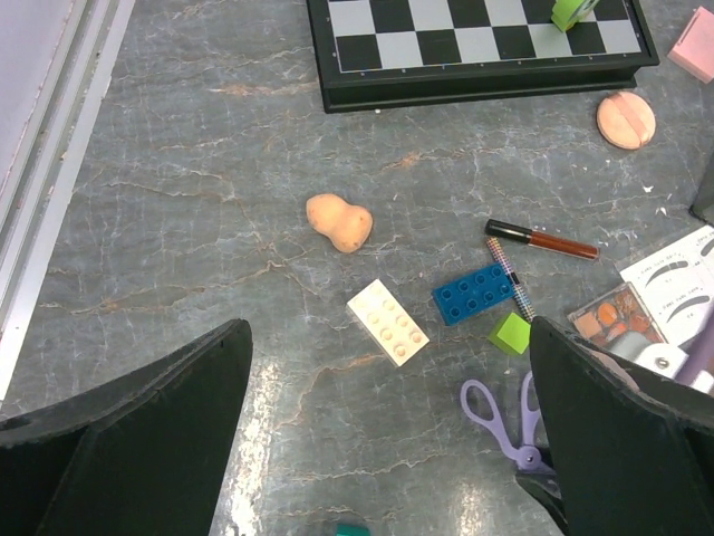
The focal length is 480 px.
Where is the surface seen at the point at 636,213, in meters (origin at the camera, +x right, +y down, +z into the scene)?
(0.262, -0.051, 0.430)

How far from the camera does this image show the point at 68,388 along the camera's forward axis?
366 mm

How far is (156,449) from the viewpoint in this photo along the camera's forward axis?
91 mm

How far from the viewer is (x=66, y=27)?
0.437 m

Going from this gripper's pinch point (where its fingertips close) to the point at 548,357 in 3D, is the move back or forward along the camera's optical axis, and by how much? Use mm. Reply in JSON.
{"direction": "back", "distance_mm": 23}

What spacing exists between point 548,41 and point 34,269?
471mm

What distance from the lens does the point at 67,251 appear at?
39.0 cm

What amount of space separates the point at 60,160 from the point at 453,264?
334 millimetres

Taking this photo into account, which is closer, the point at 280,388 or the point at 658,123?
the point at 280,388

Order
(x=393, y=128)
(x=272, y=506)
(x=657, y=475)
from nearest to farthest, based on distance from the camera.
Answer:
(x=657, y=475) < (x=272, y=506) < (x=393, y=128)

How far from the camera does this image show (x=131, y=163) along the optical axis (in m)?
0.411

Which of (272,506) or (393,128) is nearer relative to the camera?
(272,506)

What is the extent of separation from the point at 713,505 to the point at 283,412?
335 mm

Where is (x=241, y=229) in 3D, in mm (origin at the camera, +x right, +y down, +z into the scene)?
(-94, -31, 403)

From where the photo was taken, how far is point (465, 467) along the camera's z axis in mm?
367

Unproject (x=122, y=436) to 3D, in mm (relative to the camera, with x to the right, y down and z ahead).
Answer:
(-37, 27, 80)

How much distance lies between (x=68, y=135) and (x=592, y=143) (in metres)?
0.465

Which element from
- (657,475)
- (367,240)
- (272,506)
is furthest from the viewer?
(367,240)

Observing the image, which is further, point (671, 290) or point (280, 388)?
point (671, 290)

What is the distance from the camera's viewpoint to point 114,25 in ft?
1.455

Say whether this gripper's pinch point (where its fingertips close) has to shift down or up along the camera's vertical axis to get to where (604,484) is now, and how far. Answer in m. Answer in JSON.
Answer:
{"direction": "down", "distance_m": 0.025}

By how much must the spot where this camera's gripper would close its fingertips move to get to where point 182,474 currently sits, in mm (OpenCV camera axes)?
(-46, 23, -47)

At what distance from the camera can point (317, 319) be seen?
1.274 ft

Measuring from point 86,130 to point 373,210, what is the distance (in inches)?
9.74

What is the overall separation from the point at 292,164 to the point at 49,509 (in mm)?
375

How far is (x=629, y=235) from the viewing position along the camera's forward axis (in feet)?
1.389

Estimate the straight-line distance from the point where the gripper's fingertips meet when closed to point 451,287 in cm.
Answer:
25.2
